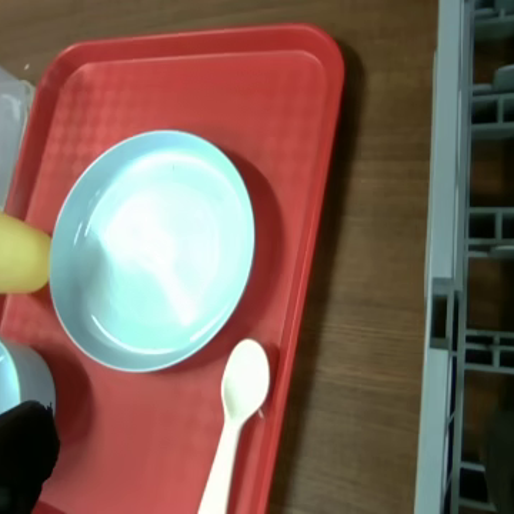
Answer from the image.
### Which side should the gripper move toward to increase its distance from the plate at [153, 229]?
right

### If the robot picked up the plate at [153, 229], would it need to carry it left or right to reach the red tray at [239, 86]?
right

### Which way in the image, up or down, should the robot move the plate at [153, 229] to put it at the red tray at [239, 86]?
up

